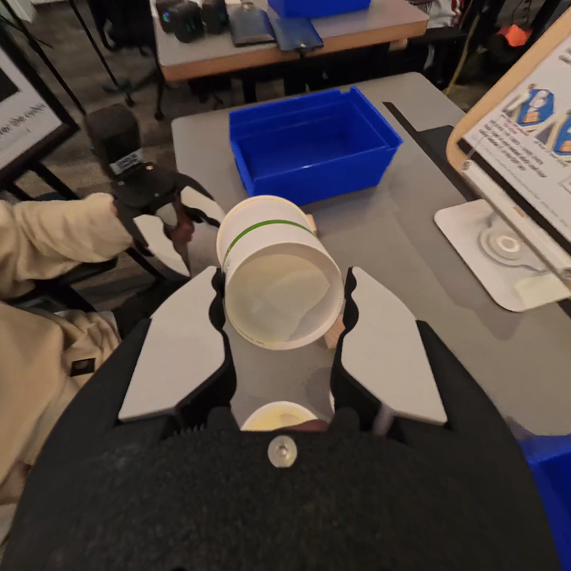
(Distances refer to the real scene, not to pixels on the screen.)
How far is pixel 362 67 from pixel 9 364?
45.89 inches

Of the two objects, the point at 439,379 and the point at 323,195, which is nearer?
the point at 439,379

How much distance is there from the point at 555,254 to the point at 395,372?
35.7cm

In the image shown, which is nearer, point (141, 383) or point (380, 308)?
point (141, 383)

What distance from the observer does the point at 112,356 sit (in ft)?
0.243

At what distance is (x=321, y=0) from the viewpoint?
66.5cm

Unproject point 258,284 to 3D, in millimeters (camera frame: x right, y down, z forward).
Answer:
(-14, -1, 122)

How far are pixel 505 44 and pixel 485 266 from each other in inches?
102.67

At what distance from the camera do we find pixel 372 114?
1.595 feet

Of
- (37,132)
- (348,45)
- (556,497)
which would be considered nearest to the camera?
(556,497)

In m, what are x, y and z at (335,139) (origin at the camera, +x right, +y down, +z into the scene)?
(0.125, -0.366, 0.601)

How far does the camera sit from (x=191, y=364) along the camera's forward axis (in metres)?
0.072

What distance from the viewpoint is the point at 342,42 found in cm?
65.2

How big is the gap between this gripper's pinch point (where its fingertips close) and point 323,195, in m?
0.409

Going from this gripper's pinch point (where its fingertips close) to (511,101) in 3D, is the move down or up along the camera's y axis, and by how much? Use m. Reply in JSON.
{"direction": "up", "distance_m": 0.238}

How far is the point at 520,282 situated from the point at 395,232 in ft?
0.716

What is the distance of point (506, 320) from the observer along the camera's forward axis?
38.3cm

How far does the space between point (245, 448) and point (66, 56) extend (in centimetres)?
421.9

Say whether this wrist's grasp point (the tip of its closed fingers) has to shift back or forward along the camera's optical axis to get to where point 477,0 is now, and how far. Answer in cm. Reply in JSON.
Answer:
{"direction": "forward", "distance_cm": 84.0}

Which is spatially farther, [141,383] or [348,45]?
[348,45]

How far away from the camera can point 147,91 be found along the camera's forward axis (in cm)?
215.7

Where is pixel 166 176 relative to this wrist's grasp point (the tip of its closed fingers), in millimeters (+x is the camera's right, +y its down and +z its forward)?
(-153, -131, 165)

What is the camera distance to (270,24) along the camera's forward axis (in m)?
0.665

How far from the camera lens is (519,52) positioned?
178.9 centimetres

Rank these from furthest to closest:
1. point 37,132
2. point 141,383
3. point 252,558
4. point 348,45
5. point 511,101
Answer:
1. point 348,45
2. point 37,132
3. point 511,101
4. point 141,383
5. point 252,558

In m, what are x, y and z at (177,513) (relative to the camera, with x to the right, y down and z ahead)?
(-0.019, 0.039, 0.041)

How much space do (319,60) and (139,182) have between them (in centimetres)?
70.2
